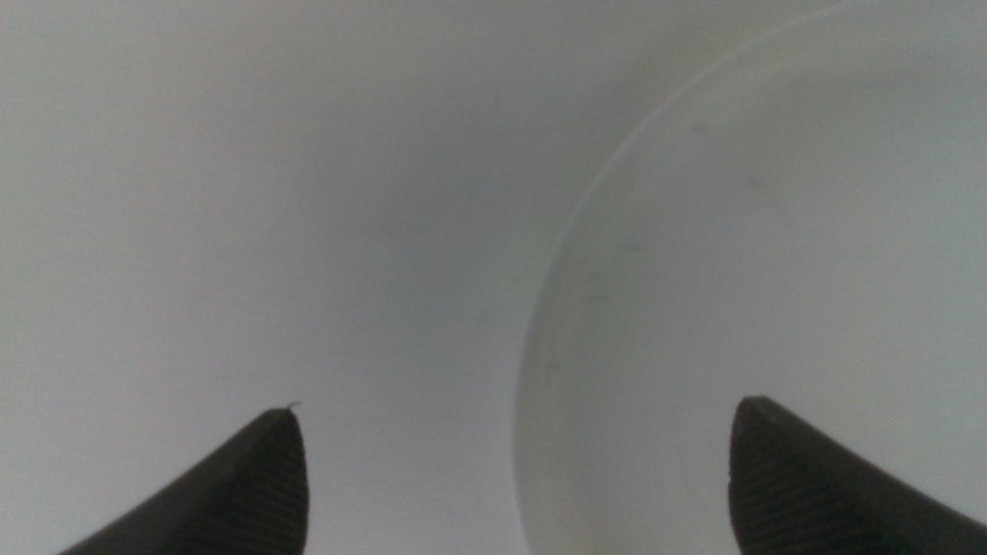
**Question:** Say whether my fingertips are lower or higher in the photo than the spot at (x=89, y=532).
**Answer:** higher

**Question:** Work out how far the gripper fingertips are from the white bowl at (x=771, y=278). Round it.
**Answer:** 3 in

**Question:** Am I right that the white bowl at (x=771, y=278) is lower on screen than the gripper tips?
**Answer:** no

